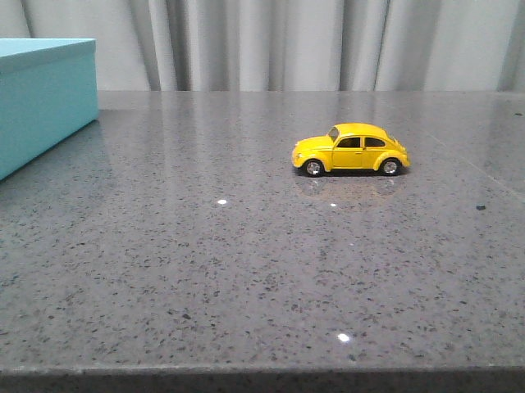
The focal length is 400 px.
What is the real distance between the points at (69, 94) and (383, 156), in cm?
35.0
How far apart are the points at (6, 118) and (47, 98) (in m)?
0.073
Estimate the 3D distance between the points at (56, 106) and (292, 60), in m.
0.466
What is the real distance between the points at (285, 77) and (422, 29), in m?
0.268
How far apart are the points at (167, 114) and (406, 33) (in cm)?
46.1
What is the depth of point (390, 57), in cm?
73.3
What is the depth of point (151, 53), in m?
0.796
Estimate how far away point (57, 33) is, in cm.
73.5
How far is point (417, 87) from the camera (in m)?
0.801
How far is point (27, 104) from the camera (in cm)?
37.5
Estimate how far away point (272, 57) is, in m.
0.804
